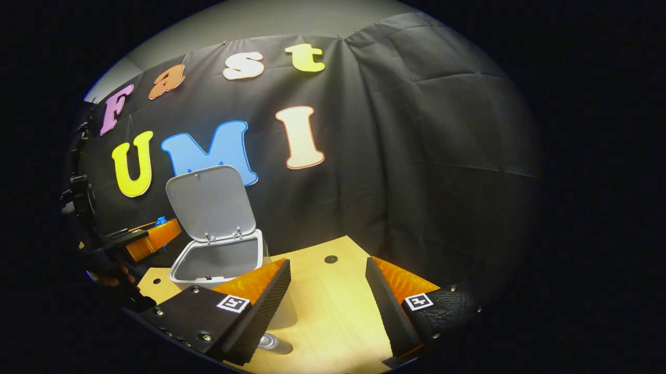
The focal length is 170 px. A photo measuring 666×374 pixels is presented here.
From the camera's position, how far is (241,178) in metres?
0.344

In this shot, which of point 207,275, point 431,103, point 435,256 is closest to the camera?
point 207,275

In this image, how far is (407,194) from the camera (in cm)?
72.3

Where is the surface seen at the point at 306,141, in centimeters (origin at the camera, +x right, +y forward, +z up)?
(-9.9, 68.1, 23.9)

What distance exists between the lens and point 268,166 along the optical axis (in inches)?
24.93

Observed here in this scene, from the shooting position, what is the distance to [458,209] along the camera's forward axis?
527 mm

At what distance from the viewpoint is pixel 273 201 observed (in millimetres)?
666

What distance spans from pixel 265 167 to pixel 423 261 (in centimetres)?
91.9

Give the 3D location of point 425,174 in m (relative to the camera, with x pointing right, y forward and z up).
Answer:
(0.410, 0.623, 0.079)

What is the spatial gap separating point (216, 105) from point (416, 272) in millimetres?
1346

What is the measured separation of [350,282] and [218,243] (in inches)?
16.97

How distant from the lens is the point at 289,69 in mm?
567

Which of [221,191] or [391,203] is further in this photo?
[391,203]

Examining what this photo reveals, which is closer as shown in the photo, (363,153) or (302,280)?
(302,280)

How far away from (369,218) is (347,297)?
52.9 cm

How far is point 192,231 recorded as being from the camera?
1.029ft

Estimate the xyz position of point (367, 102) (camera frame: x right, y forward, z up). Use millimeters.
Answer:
(197, 736, 517)

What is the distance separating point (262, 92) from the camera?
0.549 m

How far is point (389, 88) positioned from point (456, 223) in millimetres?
752

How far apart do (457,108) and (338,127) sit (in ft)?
1.777

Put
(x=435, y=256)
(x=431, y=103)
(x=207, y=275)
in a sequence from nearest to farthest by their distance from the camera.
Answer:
1. (x=207, y=275)
2. (x=431, y=103)
3. (x=435, y=256)

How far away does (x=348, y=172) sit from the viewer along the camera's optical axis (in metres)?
0.780

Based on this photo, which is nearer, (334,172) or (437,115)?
(437,115)
